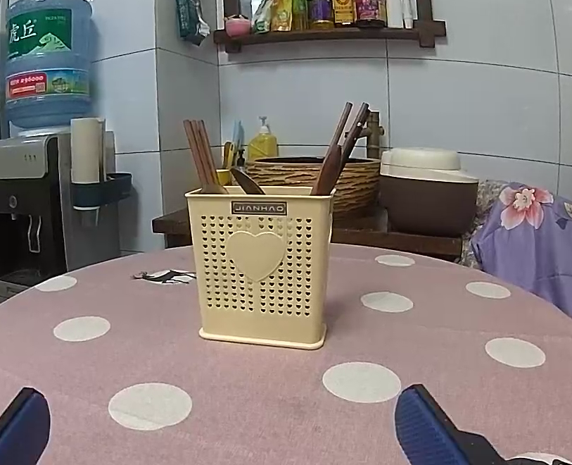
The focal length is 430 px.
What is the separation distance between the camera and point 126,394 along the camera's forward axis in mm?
334

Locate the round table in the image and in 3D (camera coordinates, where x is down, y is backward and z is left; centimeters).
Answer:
[222, 447], at (15.1, -27.5, 4.1)

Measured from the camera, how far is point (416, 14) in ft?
4.02

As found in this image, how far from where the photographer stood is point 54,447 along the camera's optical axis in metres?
0.25

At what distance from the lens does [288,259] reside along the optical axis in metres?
0.41

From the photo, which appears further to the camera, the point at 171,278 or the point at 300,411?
the point at 171,278

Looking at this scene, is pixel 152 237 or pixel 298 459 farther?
pixel 152 237

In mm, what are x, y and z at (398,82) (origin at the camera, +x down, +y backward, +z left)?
(-483, -1316, -374)

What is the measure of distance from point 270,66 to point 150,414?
132.2 centimetres

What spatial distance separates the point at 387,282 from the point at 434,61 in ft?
3.13

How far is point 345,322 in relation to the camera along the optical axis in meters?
0.49

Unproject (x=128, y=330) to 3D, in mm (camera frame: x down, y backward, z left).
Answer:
(110, -459, 178)

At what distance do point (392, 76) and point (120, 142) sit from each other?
34.36 inches

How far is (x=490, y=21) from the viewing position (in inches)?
46.40

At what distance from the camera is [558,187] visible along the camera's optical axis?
1228mm

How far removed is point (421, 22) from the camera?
1.20 metres

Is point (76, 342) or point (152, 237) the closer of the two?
point (76, 342)

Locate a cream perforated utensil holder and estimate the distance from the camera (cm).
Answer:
(262, 275), 41.8 cm

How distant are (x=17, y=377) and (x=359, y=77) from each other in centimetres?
129.9
